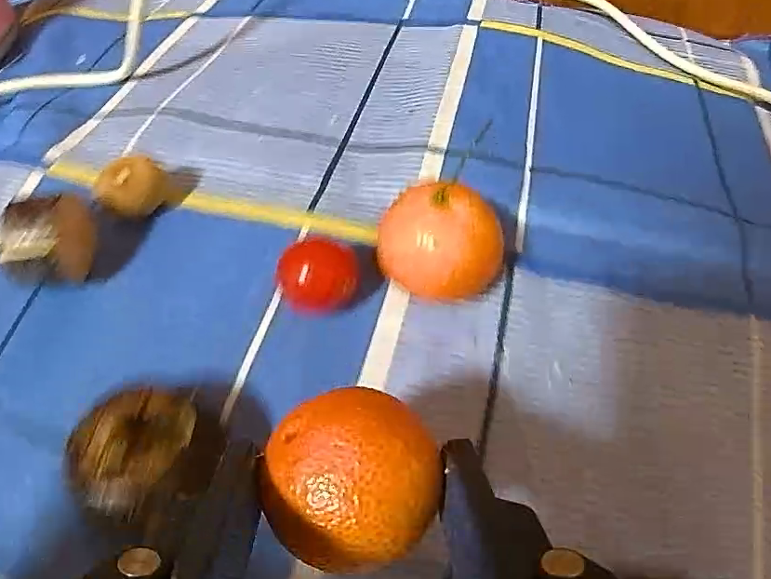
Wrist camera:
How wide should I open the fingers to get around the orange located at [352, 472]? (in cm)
3.5
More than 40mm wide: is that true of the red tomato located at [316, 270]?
Nope.
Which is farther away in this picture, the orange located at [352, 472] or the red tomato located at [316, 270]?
red tomato
